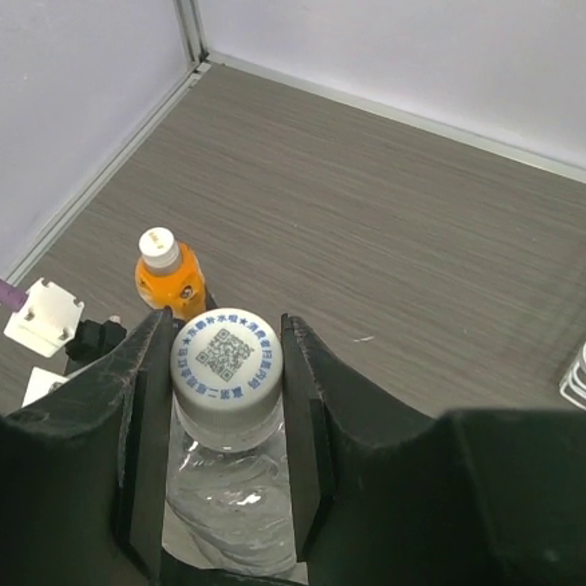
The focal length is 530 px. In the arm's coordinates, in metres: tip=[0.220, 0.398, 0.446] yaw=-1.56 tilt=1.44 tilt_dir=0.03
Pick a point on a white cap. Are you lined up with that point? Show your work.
White cap: at (226, 363)
Where the gripper would land if lowered straight down: (230, 327)
Gap right in the image ~ 0.002 m
Gap up in the image ~ -0.016 m
Image right, in the arm's axes = (cos(yaw), sin(yaw)) = (cos(-1.56), sin(-1.56)) = (0.011, -1.000)
Image up, in the arm's axes = (-sin(yaw), cos(yaw)) = (1.000, 0.011)
Move = gap right * image right + gap up * image up = 0.002 * (0.011, -1.000) + (-0.016) * (1.000, 0.011) = (-0.016, -0.002) m
Goal = tip + move = (0.220, 0.398) + (-0.016, -0.002) = (0.204, 0.396) m
Distance to move = sqrt((-0.016)**2 + (-0.002)**2) = 0.016 m
Lined up (within 0.02 m)? 0.016 < 0.02, so yes
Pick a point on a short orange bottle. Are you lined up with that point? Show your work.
Short orange bottle: at (169, 282)
Where the gripper would land if lowered straight down: (230, 327)
Gap right in the image ~ -0.094 m
Gap up in the image ~ 0.160 m
Image right, in the arm's axes = (cos(yaw), sin(yaw)) = (cos(-1.56), sin(-1.56)) = (0.011, -1.000)
Image up, in the arm's axes = (-sin(yaw), cos(yaw)) = (1.000, 0.011)
Move = gap right * image right + gap up * image up = -0.094 * (0.011, -1.000) + 0.160 * (1.000, 0.011) = (0.159, 0.096) m
Goal = tip + move = (0.220, 0.398) + (0.159, 0.096) = (0.379, 0.494) m
Distance to move = sqrt(0.159**2 + 0.096**2) = 0.186 m
Lined up (within 0.02 m)? 0.186 >= 0.02, so no
